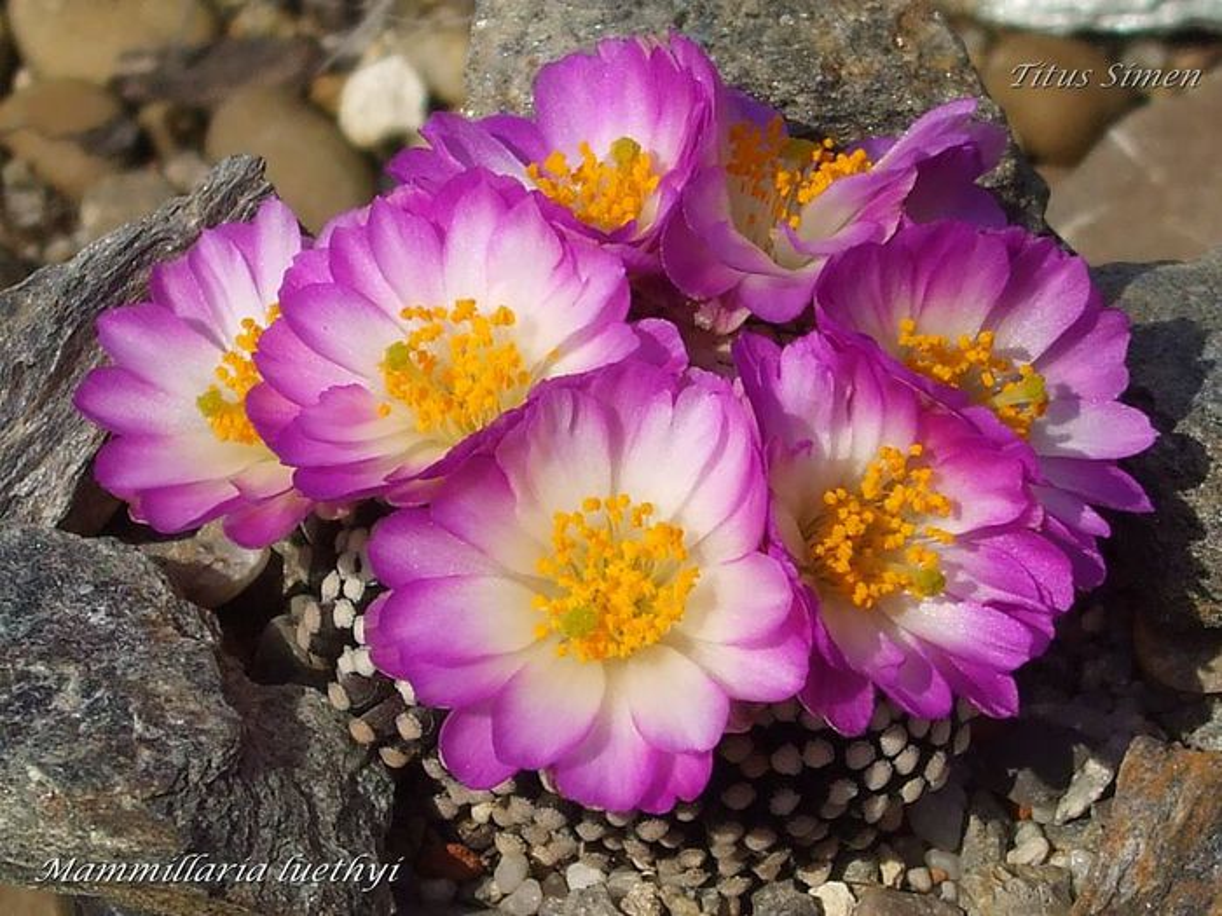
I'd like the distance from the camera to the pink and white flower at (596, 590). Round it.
5 inches
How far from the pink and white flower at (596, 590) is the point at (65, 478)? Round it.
2 inches
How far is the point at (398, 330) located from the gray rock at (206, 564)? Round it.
1 inch
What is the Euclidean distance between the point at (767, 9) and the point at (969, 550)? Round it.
2 inches
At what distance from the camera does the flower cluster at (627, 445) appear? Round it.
5 inches
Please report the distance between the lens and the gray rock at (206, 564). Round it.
6 inches
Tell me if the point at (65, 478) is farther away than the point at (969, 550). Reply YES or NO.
YES
